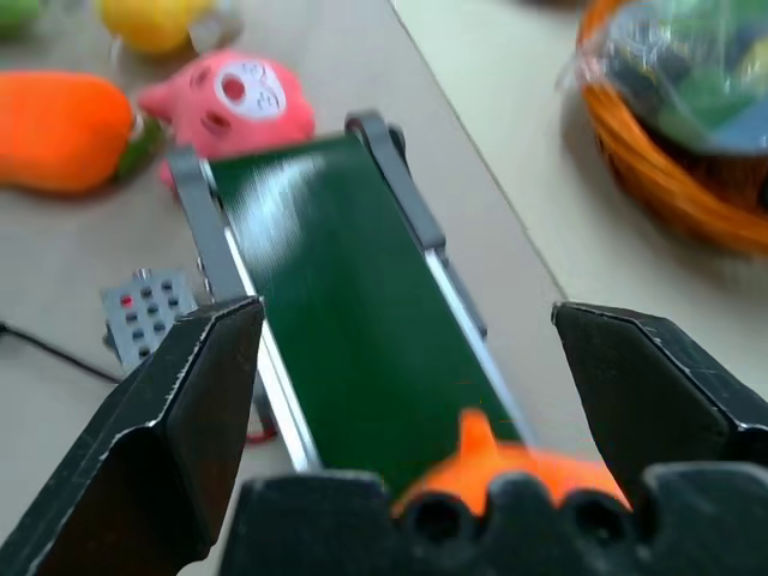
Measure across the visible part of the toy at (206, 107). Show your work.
Physical size ≈ 8.9 cm
Endpoints: (155, 117), (300, 89)
Size in the image = √((300 - 155)² + (117 - 89)²) = 148 px
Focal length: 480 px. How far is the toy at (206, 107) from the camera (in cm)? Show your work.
Depth = focal length · physical size / size in the image = 480 · 8.9 / 148 = 28.9 cm
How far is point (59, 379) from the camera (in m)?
0.225
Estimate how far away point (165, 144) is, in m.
0.291
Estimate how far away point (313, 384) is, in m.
0.182
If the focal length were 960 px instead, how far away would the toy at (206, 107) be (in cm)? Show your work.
Depth = focal length · physical size / size in the image = 960 · 8.9 / 148 = 57.7 cm
